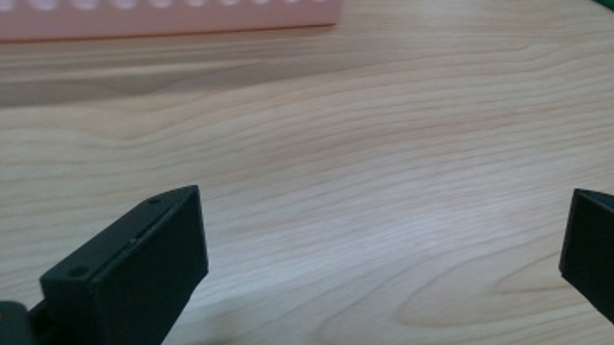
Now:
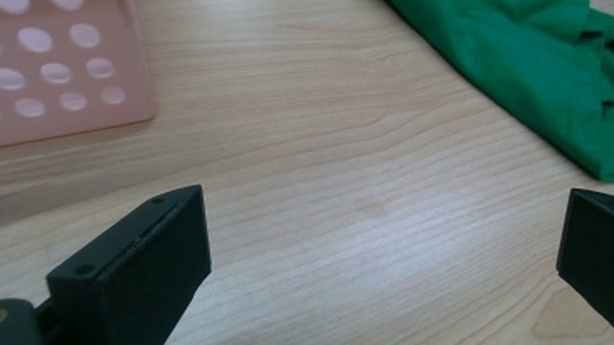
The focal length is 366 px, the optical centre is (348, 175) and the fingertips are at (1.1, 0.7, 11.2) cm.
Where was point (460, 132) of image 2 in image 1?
[603, 64]
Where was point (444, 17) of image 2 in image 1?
out of view
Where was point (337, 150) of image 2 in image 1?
[493, 66]
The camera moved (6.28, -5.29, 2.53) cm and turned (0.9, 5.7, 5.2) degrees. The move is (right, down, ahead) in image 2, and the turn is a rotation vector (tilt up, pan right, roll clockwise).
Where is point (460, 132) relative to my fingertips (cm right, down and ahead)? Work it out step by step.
Same point in image 1: (603, 64)
Lens distortion: small
Without the rotation = (603, 64) rotated by (-0.9, -5.7, -5.2) degrees = (541, 57)
Parallax in x = 541 − 460 = 81 px
Pixels from centre = 541 − 348 = 193 px
Depth = (focal length × move right − pixels from centre × move ahead) ÷ parallax = (366 × 6.28 − 193 × 2.53) ÷ 81 = (2298.48 − 488.29) ÷ 81 = 1810.19 ÷ 81 = 22.3 cm
Right of the camera = (x − centre x) × depth ÷ focal length = (460 − 348) × 22.3 ÷ 366 = 6.8 cm
Down from the camera = (y − centre y) × depth ÷ focal length = (132 − 175) × 22.3 ÷ 366 = -2.6 cm
From the fingertips = (right, down, depth) − fingertips = (6.8, -2.6, 22.3) − (1.1, 0.7, 11.2) = (5.7, -3.3, 11.1) cm
Between the fingers? no
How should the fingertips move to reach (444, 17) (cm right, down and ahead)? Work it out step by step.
Same point in image 1: out of view, so can't triangulate
Depth by eye ≈ 25.3 cm
Right of the camera ≈ 6.8 cm
Down from the camera ≈ -11.0 cm
From the fingertips = (right, down, depth) − fingertips = (6.8, -11.0, 25.3) − (1.1, 0.7, 11.2) = (5.7, -11.7, 14.1) cm
Between the fingers? no
